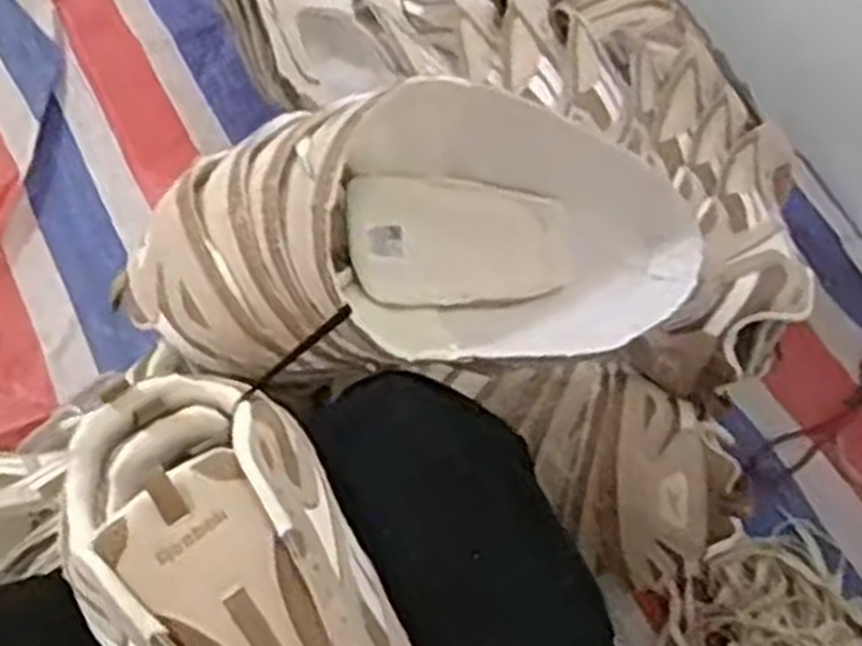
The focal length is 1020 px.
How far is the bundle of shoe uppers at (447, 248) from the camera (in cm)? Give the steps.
Endpoints: (125, 274), (702, 233)
True size ≈ 32.1 cm
Size in pixels = √((702 − 125)² + (274 − 233)²) = 578 px
Distance from the camera = focal length × true size ÷ size in pixels = 1020 × 32.1 ÷ 578 = 56.6 cm
